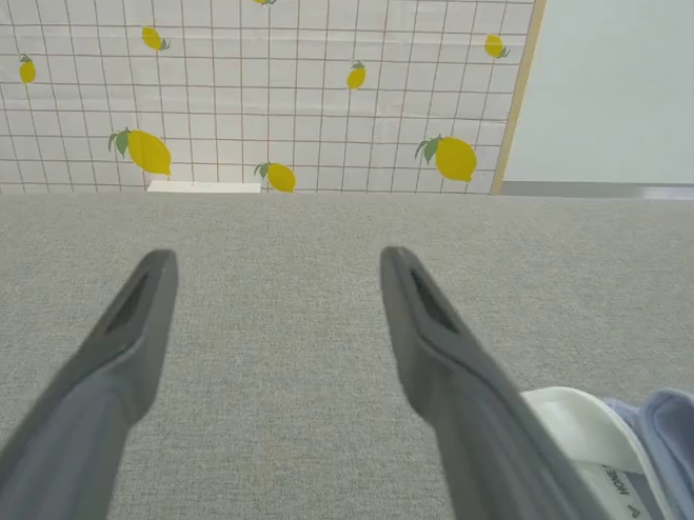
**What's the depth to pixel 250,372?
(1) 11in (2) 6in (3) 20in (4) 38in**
1

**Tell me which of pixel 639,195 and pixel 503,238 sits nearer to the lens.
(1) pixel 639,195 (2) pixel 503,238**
2

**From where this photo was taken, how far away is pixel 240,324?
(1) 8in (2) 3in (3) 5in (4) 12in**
4

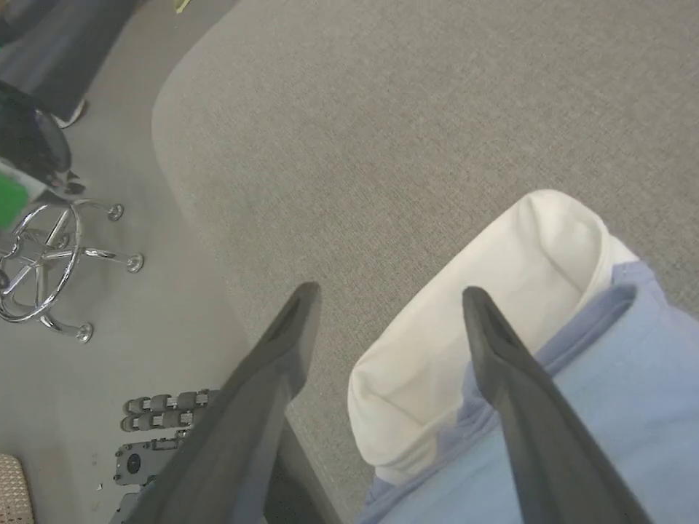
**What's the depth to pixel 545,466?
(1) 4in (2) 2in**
2

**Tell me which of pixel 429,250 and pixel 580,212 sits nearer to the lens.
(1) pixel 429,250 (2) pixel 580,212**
2

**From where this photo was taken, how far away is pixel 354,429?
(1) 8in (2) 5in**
1

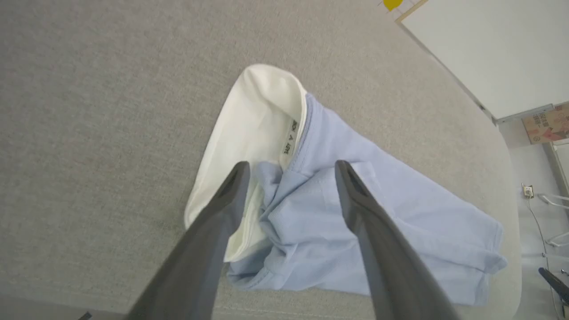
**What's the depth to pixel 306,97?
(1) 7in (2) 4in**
1

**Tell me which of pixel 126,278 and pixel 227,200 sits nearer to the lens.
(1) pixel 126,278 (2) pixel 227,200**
2

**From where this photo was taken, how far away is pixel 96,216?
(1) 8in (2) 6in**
2

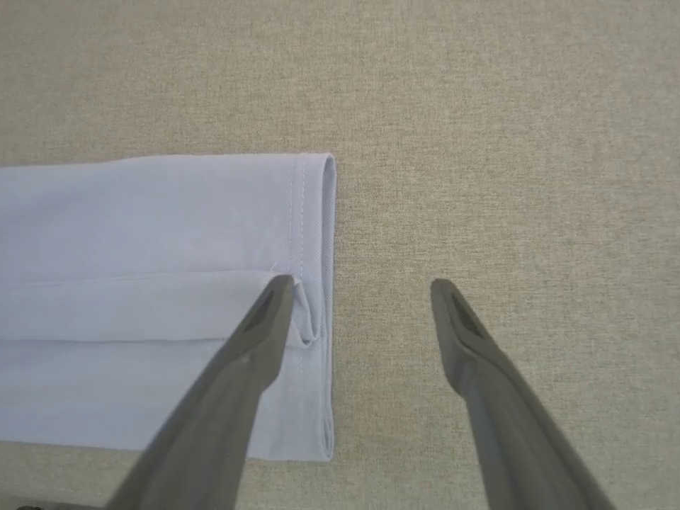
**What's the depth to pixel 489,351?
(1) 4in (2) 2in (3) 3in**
3

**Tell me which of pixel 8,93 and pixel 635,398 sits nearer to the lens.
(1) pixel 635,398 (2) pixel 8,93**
1

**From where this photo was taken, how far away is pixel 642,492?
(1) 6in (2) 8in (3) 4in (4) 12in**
1

